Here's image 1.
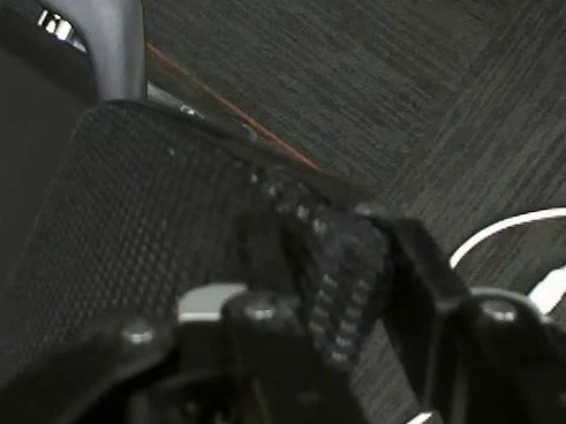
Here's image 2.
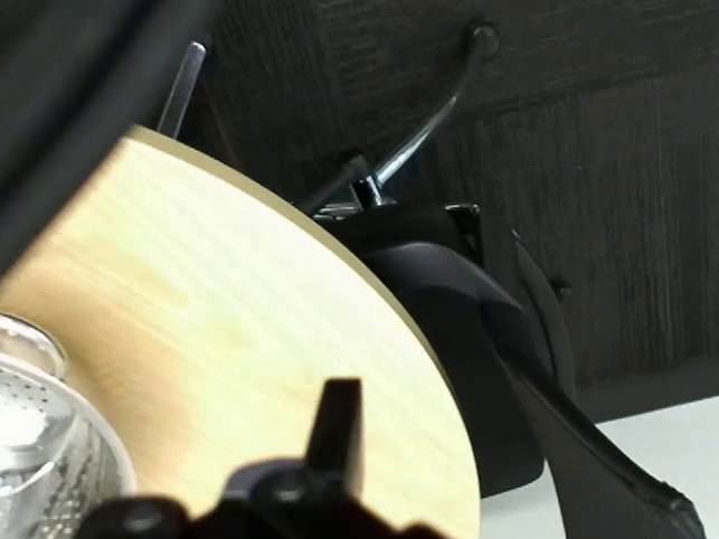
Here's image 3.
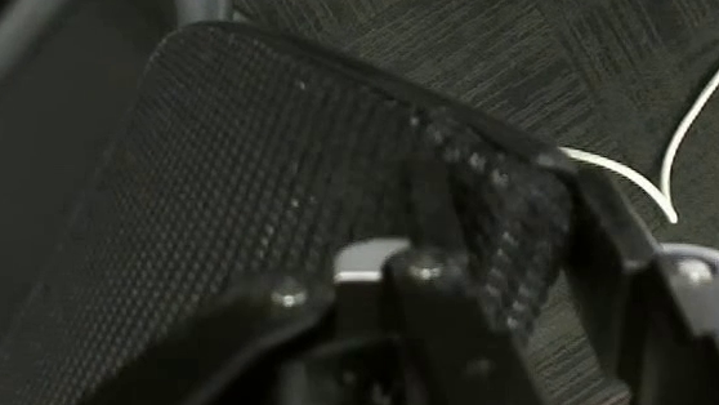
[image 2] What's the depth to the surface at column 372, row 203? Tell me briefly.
Maybe 0.963 m.
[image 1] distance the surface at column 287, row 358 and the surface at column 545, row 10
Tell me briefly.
It's about 1.112 m.
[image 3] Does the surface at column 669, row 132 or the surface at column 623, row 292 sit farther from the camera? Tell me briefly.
My answer is the surface at column 669, row 132.
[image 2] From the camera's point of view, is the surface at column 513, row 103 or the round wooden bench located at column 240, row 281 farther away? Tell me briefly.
That's the surface at column 513, row 103.
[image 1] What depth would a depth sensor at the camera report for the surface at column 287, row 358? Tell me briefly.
It's roughly 0.112 m from the lens.
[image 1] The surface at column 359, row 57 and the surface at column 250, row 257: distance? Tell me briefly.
approx 0.975 m
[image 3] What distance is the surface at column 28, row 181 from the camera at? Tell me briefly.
It's about 0.608 m away.
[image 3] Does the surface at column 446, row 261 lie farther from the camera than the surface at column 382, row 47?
No.
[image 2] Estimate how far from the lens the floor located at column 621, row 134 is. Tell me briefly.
Somewhere near 1.353 m.
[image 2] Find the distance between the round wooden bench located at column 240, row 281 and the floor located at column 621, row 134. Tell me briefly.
0.926 m
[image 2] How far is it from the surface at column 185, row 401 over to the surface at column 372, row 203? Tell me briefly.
0.367 m
